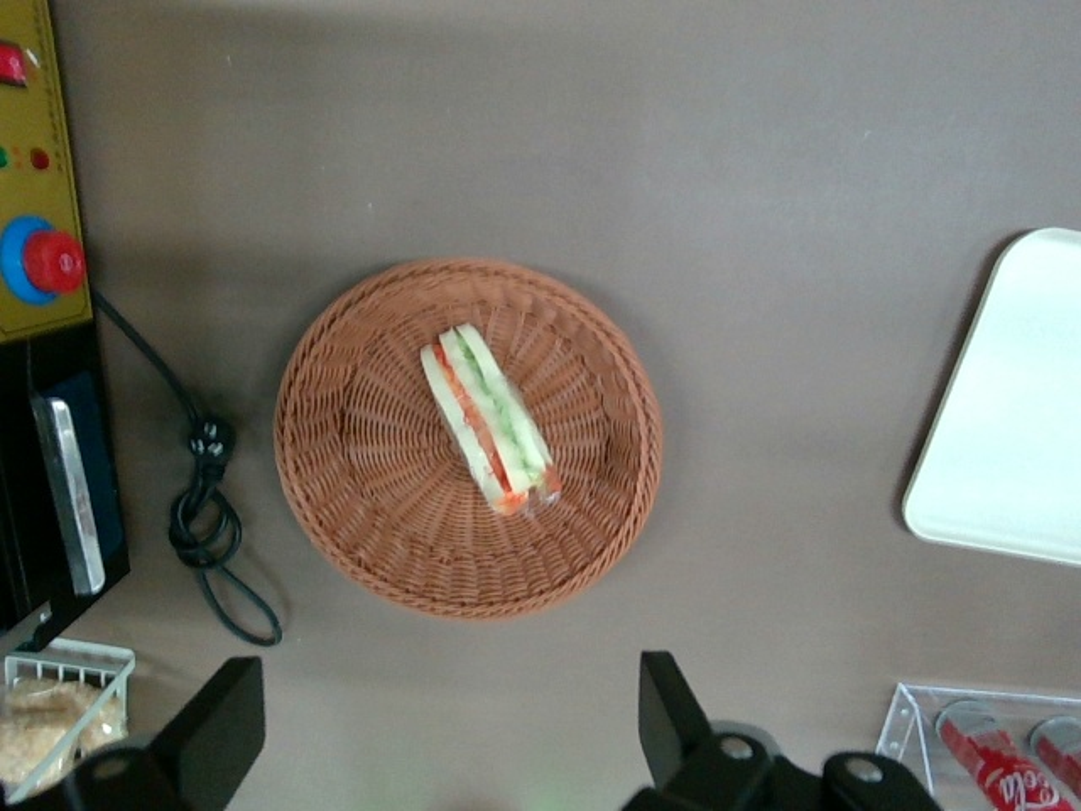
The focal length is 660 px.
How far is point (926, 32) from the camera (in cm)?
45.8
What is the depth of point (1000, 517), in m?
0.57
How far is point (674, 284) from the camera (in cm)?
51.4
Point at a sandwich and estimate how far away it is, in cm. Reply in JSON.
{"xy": [487, 421], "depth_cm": 45.3}
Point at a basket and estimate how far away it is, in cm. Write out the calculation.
Position in the image: (348, 507)
Opposite edges: (276, 439), (662, 439)
Span in the image = 662 - 276 = 386 px
Actual span: about 29.5 cm
Depth = focal length * actual span / span in the image = 660 * 29.5 / 386 = 50.4 cm
